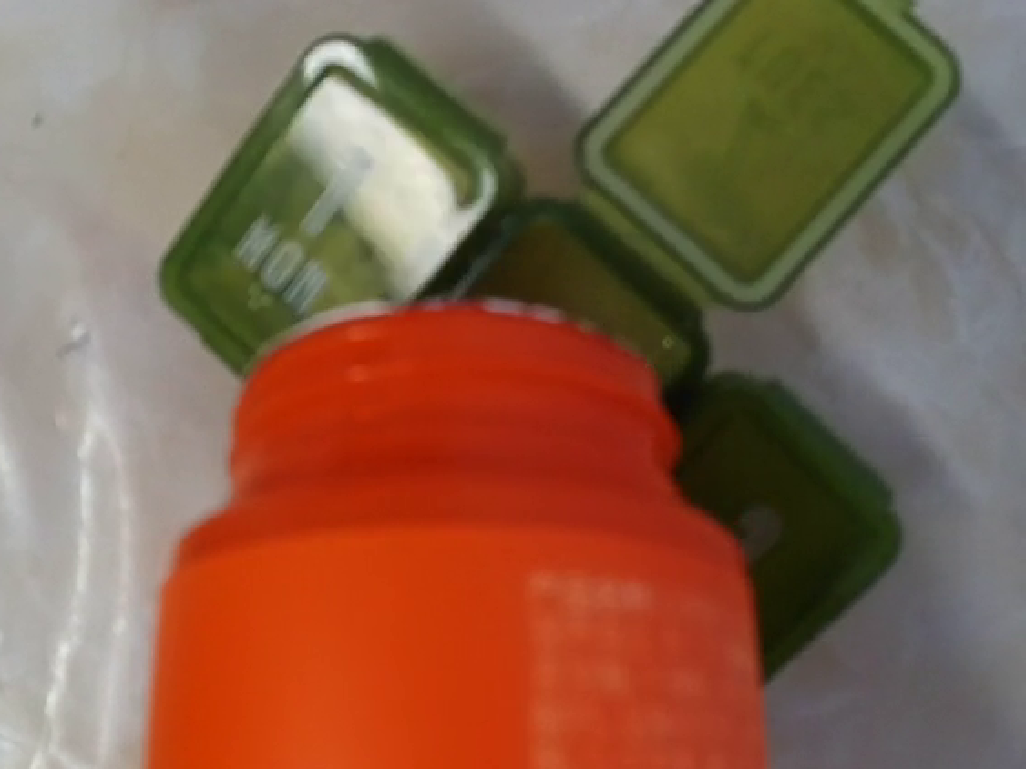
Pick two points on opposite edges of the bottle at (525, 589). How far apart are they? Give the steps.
True size: about 4.5 cm
Endpoints: (166, 589), (749, 589)
Apparent size = 749 - 166 = 583 px
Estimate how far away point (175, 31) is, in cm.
13.4
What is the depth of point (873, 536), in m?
0.098
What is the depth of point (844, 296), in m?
0.130
